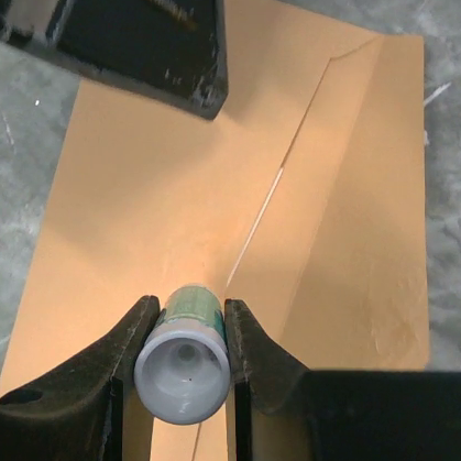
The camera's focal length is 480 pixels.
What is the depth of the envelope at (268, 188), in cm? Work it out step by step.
Actual size ~ 15.4 cm
Opposite edges: (50, 193), (423, 186)
Size in the image = sqrt((423 - 50)**2 + (193 - 186)**2) = 373 px
Distance = focal length * actual size / size in the image = 480 * 15.4 / 373 = 19.8 cm
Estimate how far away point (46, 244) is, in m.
0.204
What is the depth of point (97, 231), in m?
0.202
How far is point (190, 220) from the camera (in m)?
0.199
